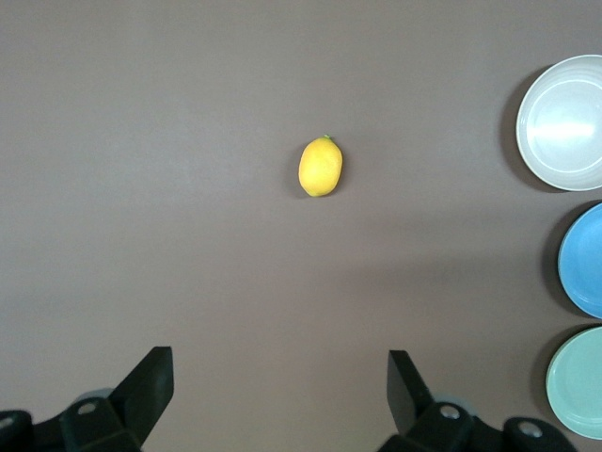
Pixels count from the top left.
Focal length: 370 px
Input: How far is the surface at (x=415, y=387) from where the picture was taken?
A. 12 cm
B. 21 cm
C. 63 cm
D. 36 cm
Output: A
Input: What's the camera depth reading for the surface at (x=580, y=84)?
A. 55 cm
B. 81 cm
Output: A
Input: Depth to the surface at (x=144, y=152), please.
A. 39 cm
B. 133 cm
C. 58 cm
D. 88 cm
Output: C
Input: In this image, is the surface at (x=296, y=338) over 110 cm away from the camera?
A. Yes
B. No
Output: B
Input: Is the surface at (x=45, y=415) out past 30 cm from the camera?
A. No
B. Yes
Output: B
Input: How far away does the surface at (x=353, y=327) sit from the point where this was shot?
A. 29 cm
B. 61 cm
Output: B
Input: How far from the surface at (x=353, y=327) is the surface at (x=144, y=152)?
A. 44 cm
B. 183 cm
C. 90 cm
D. 372 cm
Output: A
Input: Please tell me the depth of the surface at (x=351, y=287) as seen from the camera.
A. 60 cm
B. 33 cm
Output: A
